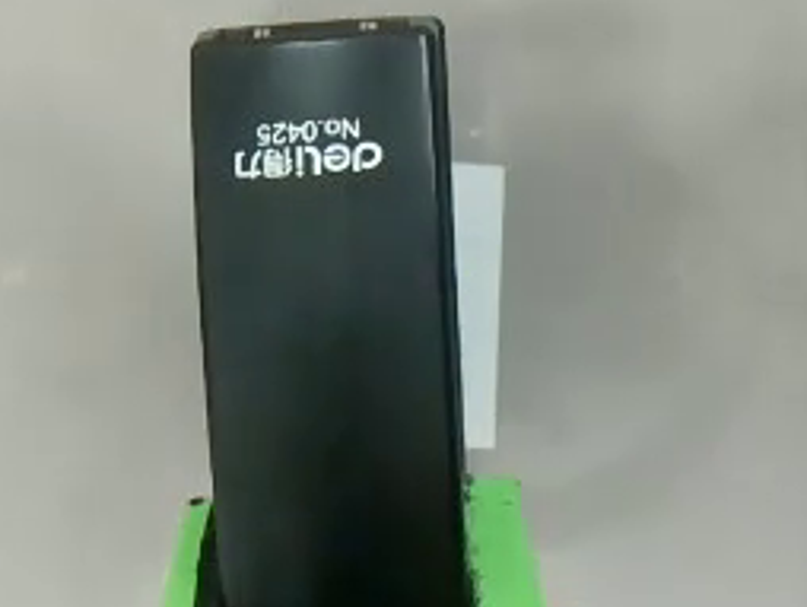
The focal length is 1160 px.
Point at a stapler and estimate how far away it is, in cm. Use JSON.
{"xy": [332, 452], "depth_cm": 12.5}
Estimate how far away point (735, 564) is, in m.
0.204
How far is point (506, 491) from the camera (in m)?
0.144
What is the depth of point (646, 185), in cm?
18.9
